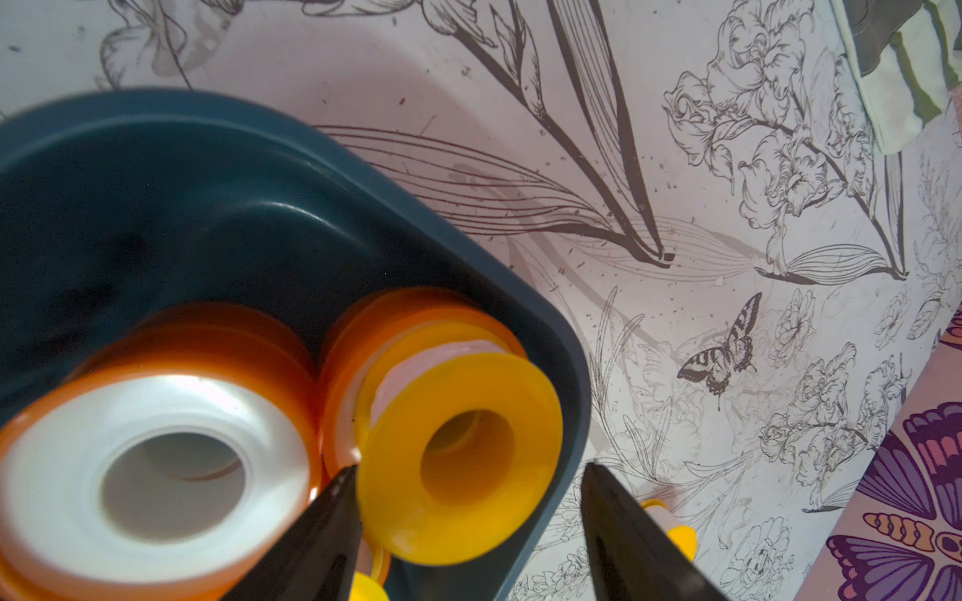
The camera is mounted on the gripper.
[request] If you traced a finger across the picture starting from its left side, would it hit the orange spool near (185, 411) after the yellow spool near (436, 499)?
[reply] no
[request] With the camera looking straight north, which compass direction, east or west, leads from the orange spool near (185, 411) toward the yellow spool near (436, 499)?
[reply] east
